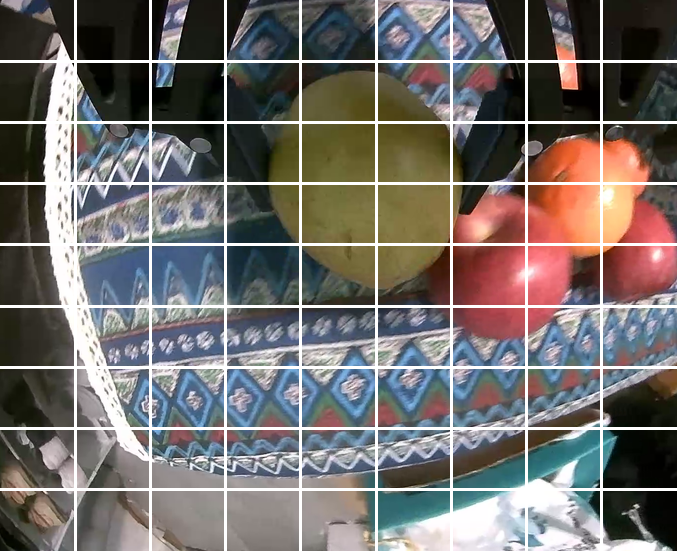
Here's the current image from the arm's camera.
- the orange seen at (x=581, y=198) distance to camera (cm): 10.6
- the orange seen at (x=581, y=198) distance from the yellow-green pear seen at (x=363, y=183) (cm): 10.9
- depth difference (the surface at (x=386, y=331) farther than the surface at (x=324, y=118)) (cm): 8.8
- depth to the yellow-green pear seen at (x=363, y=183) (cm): 8.3
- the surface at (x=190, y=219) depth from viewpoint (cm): 15.3
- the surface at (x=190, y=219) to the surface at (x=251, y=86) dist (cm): 7.9
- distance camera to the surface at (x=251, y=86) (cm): 13.7
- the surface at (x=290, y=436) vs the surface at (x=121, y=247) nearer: surface at (x=121, y=247)
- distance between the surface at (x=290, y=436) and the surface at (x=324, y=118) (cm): 18.0
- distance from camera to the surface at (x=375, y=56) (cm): 13.5
